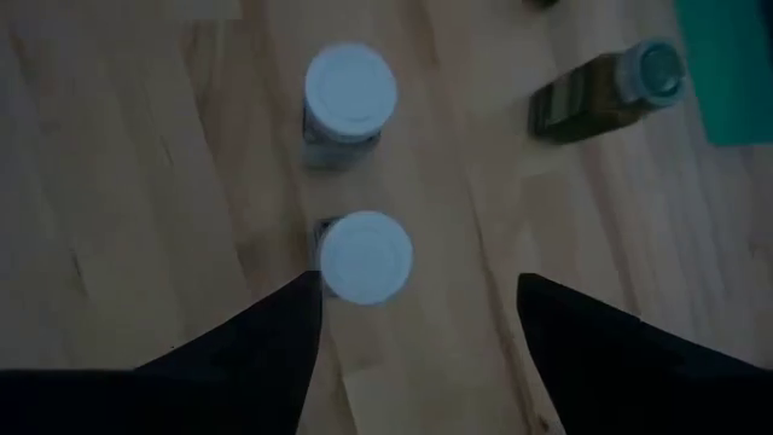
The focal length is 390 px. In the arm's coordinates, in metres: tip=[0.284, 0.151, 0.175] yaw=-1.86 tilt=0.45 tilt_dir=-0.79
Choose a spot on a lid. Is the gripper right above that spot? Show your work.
Lid: pixel (366, 249)
Going straight down, the gripper lands at: (373, 263)
Gap right in the picture ≈ -0.003 m
Gap up in the picture ≈ 0.006 m
Picture right, in the arm's axes = (cos(yaw), sin(yaw)) = (cos(-1.86), sin(-1.86)) = (-0.285, -0.958)
Picture up, in the arm's axes = (-sin(yaw), cos(yaw)) = (0.958, -0.285)
Move = gap right × picture right + gap up × picture up = -0.003 × (-0.285, -0.958) + 0.006 × (0.958, -0.285) = (0.007, 0.001) m
New position = tip + move = (0.284, 0.151) + (0.007, 0.001) = (0.291, 0.152) m
Length of the move = √(0.007² + 0.001²) = 0.007 m
Lined up (within 0.02 m)? 0.007 < 0.02, so yes
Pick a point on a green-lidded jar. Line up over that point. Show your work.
Green-lidded jar: pixel (626, 83)
Going straight down, the gripper lands at: (373, 263)
Gap right in the picture ≈ 0.163 m
Gap up in the picture ≈ 0.108 m
Picture right, in the arm's axes = (cos(yaw), sin(yaw)) = (cos(-1.86), sin(-1.86)) = (-0.285, -0.958)
Picture up, in the arm's axes = (-sin(yaw), cos(yaw)) = (0.958, -0.285)
Move = gap right × picture right + gap up × picture up = 0.163 × (-0.285, -0.958) + 0.108 × (0.958, -0.285) = (0.057, -0.187) m
New position = tip + move = (0.284, 0.151) + (0.057, -0.187) = (0.341, -0.036) m
Length of the move = √(0.057² + (-0.187)²) = 0.195 m
Lined up before the move (within 0.02 m)? 0.195 ≥ 0.02, so no
